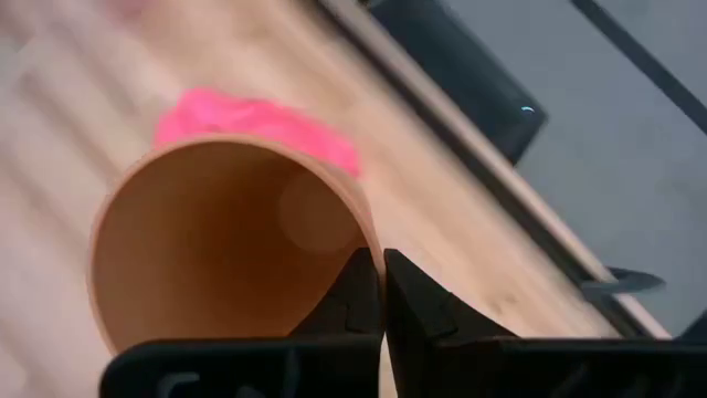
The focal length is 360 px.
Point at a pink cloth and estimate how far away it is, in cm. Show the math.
Location: (207, 112)
Endpoints: (162, 115), (349, 142)
Apparent span = √((349 − 162)² + (142 − 115)²) = 189 px
Real span ≈ 23.2 cm
Depth = focal length × real span ÷ apparent span = 360 × 23.2 ÷ 189 = 44.2 cm
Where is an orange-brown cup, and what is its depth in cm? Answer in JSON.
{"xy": [234, 224], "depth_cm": 16.2}
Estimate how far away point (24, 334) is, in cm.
41.1
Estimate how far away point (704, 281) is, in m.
1.220
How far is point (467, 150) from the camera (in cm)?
43.1
